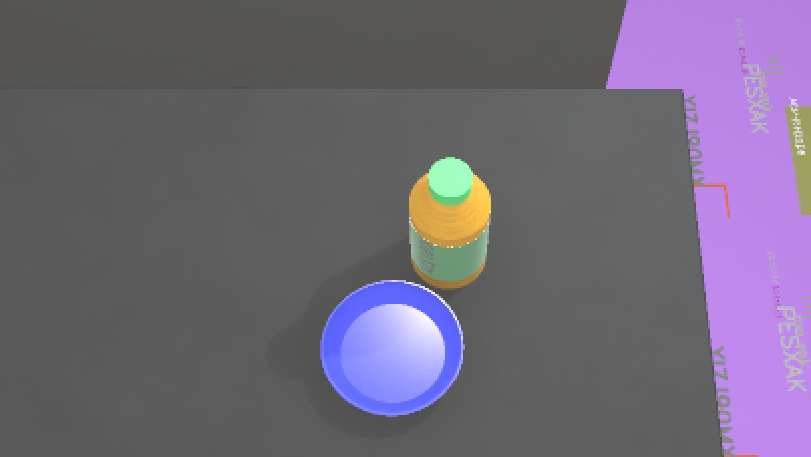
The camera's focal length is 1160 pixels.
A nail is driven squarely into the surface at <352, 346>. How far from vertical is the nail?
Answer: 1°.
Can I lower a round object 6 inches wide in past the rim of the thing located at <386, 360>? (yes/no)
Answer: No.
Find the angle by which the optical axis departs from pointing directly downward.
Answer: 26°.
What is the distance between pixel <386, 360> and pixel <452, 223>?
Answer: 5 inches.
